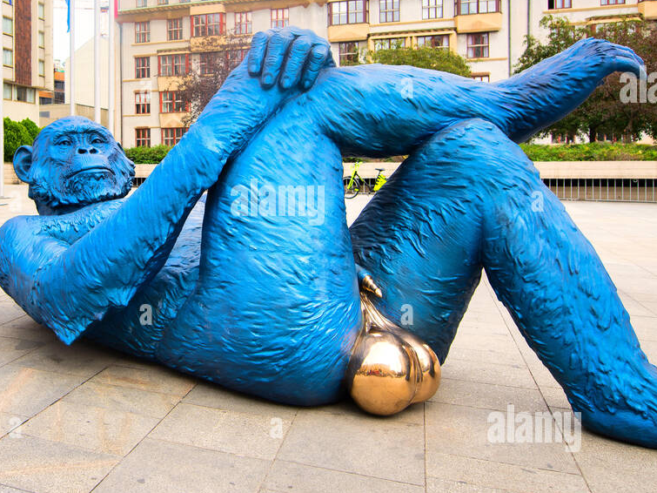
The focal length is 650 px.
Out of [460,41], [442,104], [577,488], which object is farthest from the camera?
[460,41]

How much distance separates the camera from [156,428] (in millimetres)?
2309

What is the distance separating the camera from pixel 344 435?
231 centimetres

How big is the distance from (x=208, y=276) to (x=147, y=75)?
127ft

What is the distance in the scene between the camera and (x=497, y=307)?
513 cm

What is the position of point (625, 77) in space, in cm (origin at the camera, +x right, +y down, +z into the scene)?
(1107, -636, 2526)

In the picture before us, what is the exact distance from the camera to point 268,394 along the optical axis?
249 centimetres

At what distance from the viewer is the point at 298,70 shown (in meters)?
2.32

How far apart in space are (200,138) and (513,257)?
3.69 ft

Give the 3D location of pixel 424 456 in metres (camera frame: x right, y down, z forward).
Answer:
(0.31, 0.70, 2.18)

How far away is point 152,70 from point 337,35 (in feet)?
36.6

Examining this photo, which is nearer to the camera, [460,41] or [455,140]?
[455,140]

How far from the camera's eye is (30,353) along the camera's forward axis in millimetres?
3149

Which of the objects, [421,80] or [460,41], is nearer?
[421,80]

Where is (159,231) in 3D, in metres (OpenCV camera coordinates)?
(-0.59, -0.05, 2.21)

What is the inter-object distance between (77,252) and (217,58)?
106 feet

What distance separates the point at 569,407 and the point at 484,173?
1.14m

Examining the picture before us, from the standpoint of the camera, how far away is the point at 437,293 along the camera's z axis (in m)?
2.46

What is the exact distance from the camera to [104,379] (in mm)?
2791

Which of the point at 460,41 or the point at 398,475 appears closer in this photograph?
the point at 398,475

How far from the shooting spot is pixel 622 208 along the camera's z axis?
1734 centimetres

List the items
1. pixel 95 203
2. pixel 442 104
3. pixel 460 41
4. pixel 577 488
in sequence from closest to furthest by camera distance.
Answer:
pixel 577 488, pixel 442 104, pixel 95 203, pixel 460 41

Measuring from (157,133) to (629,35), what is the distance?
2537 cm
